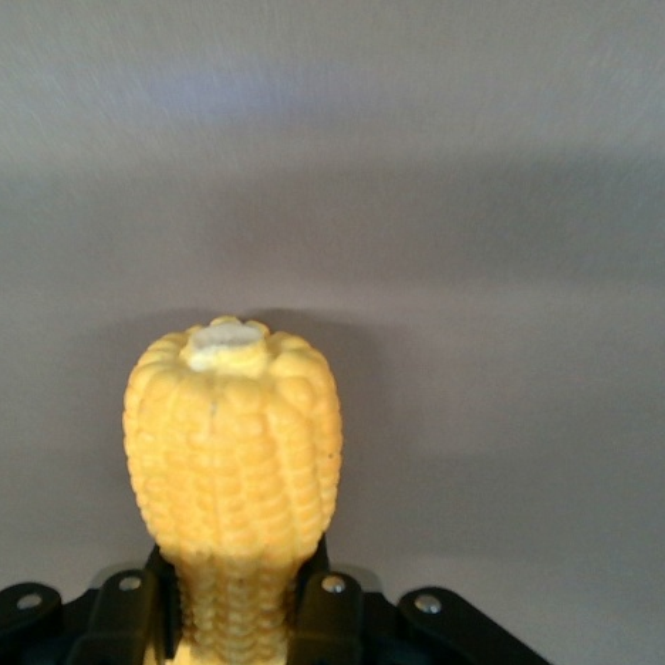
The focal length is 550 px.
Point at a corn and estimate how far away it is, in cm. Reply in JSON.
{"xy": [232, 418], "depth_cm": 10.4}
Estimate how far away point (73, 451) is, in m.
0.17
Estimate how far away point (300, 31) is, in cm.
12.9
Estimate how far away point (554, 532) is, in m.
0.17
